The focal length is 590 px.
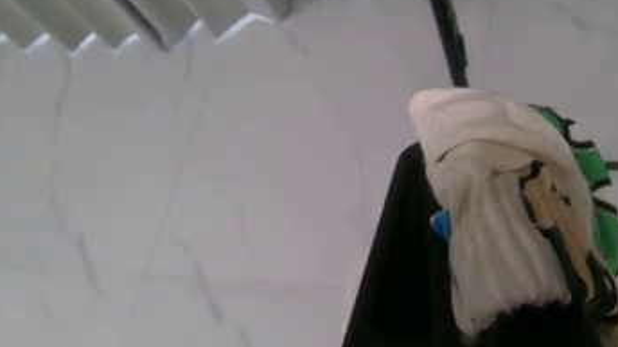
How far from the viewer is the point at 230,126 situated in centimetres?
164.7

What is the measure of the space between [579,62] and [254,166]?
0.858 meters

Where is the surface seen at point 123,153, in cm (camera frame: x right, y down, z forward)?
(-51.5, -5.6, 174.4)

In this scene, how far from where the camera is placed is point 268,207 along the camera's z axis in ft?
4.847

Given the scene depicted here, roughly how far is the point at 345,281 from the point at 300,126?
45.5 centimetres

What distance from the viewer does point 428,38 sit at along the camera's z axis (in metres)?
1.538

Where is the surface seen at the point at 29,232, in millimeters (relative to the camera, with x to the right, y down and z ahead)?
(-756, 163, 1732)

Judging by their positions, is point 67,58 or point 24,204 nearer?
point 24,204

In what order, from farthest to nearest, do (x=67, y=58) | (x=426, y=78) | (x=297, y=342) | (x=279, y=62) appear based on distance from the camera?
(x=67, y=58) > (x=279, y=62) > (x=426, y=78) > (x=297, y=342)

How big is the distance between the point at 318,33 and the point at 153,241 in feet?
2.384

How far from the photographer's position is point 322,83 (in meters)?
1.605

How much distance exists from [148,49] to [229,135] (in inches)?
19.40

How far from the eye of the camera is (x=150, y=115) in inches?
70.07

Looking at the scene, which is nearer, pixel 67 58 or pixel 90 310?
pixel 90 310

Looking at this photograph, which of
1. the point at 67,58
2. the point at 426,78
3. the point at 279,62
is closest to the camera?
the point at 426,78

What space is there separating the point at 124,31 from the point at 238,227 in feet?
2.775

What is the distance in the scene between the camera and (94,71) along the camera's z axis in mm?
1955

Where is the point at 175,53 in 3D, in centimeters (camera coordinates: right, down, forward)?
(-40.0, -36.9, 186.8)

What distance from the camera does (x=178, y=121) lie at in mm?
1728

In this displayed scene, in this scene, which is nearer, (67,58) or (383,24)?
(383,24)

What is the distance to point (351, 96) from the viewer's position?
155.0 cm

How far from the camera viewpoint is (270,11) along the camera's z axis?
1738 millimetres

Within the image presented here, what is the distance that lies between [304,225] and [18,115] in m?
1.105
